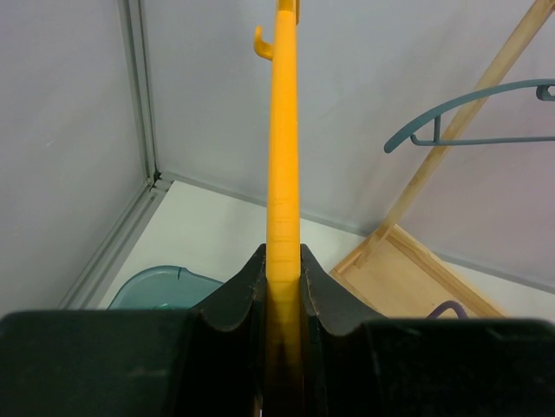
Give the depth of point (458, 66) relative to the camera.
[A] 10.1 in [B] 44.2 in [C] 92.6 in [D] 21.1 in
D

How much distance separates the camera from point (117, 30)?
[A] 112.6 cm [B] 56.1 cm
B

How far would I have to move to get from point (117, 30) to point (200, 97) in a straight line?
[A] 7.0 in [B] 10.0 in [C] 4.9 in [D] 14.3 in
A

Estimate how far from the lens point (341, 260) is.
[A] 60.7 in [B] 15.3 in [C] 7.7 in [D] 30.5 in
D

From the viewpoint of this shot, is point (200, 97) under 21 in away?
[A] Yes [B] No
B

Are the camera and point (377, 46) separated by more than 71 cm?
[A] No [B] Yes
A

